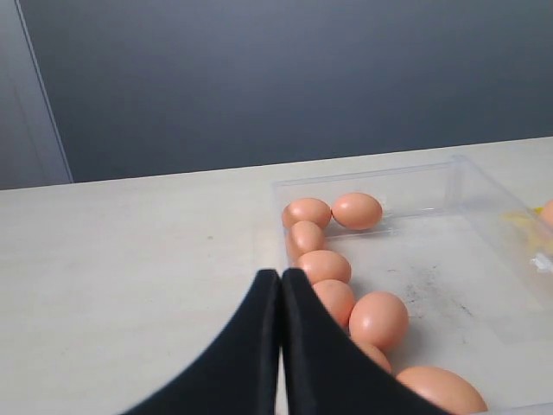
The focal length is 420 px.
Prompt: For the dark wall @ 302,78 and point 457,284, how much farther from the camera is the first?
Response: approx. 19.1 inches

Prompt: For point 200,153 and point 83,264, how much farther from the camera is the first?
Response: approx. 18.7 inches

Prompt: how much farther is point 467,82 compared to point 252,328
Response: approx. 34.3 inches

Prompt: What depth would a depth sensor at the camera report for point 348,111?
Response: approx. 37.4 inches

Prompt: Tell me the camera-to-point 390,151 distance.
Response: approx. 41.2 inches

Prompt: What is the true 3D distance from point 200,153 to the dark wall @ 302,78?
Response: approx. 11.0 inches

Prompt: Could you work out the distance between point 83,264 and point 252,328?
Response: approx. 17.7 inches

